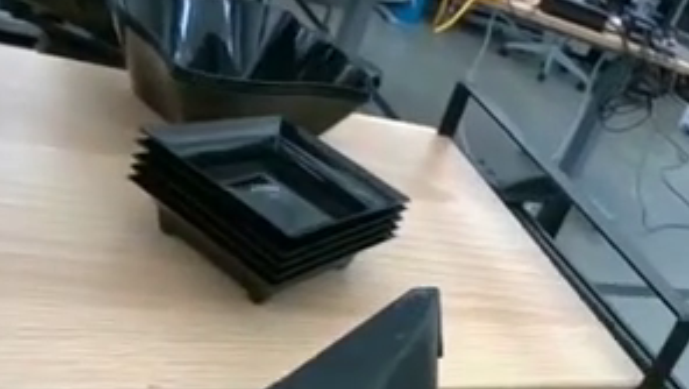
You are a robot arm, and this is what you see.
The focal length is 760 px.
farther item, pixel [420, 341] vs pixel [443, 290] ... Pixel [443, 290].
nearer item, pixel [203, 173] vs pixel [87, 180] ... Pixel [203, 173].
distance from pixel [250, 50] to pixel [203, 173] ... 15.4 centimeters.
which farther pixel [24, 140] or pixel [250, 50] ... Pixel [250, 50].
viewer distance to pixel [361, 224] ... 24.3 centimeters.
